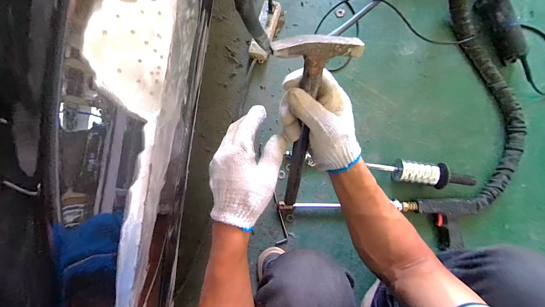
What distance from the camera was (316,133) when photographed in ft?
0.955

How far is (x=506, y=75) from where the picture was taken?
2.466 ft

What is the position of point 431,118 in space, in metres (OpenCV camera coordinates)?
(0.501, -0.111, 0.749)

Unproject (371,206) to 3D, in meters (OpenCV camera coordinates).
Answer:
(0.144, 0.077, 0.345)

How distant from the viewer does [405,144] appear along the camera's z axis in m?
0.733

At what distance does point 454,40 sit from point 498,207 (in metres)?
0.526

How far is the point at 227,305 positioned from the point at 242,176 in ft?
0.533

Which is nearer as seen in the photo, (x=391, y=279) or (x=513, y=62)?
(x=391, y=279)

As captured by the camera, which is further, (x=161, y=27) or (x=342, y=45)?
(x=342, y=45)

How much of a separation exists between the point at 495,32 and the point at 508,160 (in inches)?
15.82

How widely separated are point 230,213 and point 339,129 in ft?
0.543

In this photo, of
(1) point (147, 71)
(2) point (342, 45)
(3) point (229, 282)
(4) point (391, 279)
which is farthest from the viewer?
(4) point (391, 279)

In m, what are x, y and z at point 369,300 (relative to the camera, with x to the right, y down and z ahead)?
(0.260, 0.392, 0.633)

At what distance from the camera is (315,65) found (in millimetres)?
265

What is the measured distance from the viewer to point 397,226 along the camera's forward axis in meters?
0.348

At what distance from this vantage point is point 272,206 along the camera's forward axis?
0.694 metres

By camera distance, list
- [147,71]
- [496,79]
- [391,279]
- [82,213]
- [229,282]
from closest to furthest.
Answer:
[82,213]
[147,71]
[229,282]
[391,279]
[496,79]

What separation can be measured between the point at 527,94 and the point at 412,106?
1.211ft

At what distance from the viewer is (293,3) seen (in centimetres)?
75.3

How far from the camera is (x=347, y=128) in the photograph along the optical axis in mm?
301

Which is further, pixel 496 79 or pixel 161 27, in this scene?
pixel 496 79

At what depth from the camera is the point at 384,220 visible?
1.134ft

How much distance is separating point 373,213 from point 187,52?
1.040 ft
